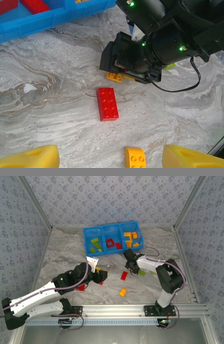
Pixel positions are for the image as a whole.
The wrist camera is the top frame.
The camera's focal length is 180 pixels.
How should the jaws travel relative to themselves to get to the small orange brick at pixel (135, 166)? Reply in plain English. 45 mm right, 186 mm down and 154 mm forward to reach the small orange brick at pixel (135, 166).
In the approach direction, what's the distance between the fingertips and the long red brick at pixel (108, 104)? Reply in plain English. That'd be 231 mm.
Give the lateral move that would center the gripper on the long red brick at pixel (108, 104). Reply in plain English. Something like 3 mm left.
